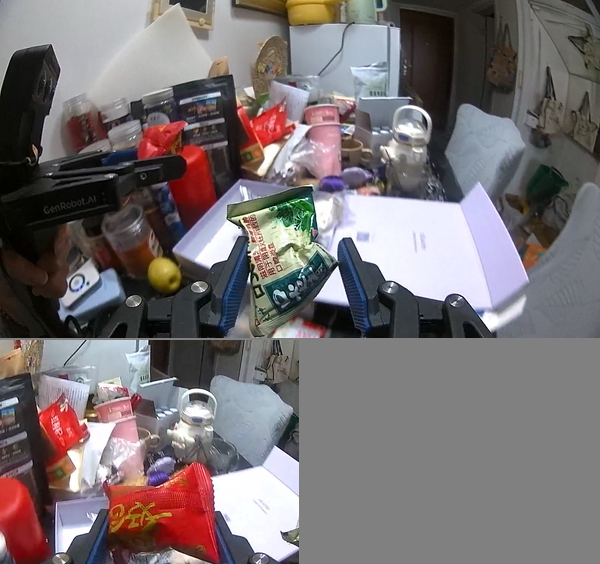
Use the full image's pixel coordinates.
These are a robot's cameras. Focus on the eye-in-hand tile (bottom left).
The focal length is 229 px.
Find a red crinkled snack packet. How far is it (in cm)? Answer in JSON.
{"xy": [162, 514], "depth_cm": 9.4}
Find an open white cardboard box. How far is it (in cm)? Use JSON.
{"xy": [69, 514], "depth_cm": 37.8}
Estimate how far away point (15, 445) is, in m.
0.295
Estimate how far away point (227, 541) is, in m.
0.089
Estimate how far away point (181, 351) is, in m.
3.434
